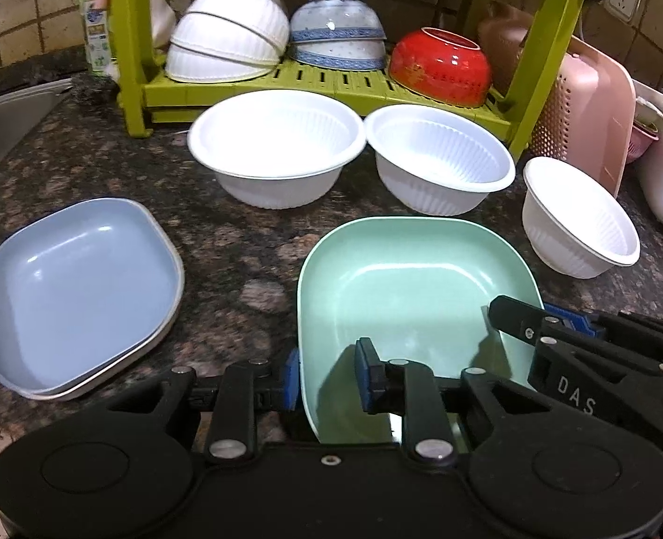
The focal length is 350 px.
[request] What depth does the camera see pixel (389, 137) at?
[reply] 29.4 centimeters
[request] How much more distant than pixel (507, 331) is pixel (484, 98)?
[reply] 17.6 centimeters
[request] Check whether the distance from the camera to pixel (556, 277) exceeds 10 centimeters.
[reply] Yes
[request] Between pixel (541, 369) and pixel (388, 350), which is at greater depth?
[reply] Pixel (388, 350)
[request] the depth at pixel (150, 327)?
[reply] 18.3 centimeters
